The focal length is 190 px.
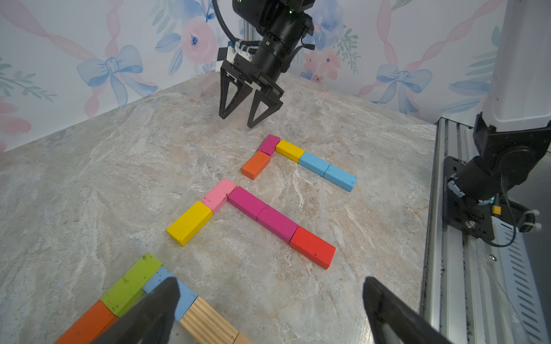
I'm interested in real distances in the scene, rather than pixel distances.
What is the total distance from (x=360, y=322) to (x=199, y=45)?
2.510 feet

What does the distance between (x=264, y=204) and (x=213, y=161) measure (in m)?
0.149

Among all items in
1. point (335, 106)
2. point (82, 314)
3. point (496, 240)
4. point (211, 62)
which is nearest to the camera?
point (82, 314)

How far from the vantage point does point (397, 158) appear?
1.449 feet

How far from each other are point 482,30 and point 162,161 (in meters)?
0.772

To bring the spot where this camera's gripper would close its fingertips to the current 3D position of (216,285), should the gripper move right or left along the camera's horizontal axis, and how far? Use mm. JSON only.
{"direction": "left", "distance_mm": 71}

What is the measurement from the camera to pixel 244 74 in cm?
33.7

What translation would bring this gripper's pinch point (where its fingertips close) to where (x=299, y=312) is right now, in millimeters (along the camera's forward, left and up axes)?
(140, -34, -107)

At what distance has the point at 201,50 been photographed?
25.17 inches

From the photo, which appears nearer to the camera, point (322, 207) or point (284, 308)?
point (284, 308)

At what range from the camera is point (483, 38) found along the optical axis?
1.503 feet

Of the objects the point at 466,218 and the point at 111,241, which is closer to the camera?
the point at 111,241

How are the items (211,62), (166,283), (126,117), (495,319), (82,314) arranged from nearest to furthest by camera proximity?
(166,283) < (82,314) < (495,319) < (126,117) < (211,62)

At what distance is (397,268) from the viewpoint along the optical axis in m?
0.279

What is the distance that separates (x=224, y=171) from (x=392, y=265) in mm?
312

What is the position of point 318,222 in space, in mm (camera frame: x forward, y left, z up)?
(317, -78, -73)

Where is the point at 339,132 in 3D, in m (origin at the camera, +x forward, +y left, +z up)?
(0.492, -0.173, 0.101)

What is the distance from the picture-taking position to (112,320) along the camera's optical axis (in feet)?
0.679

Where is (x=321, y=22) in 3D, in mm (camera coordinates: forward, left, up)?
(619, -161, 457)

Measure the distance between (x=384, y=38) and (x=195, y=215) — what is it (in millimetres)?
667

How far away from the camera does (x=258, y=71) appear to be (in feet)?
1.039

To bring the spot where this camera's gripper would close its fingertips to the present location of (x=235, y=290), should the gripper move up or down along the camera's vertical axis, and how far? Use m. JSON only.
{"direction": "down", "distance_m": 0.088}

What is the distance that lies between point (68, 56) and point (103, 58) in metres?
0.060

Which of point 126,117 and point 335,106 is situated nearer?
point 126,117

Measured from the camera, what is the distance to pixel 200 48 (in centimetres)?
63.3

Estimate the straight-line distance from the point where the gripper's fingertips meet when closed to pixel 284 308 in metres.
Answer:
0.176

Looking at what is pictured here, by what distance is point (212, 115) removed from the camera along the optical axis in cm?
49.5
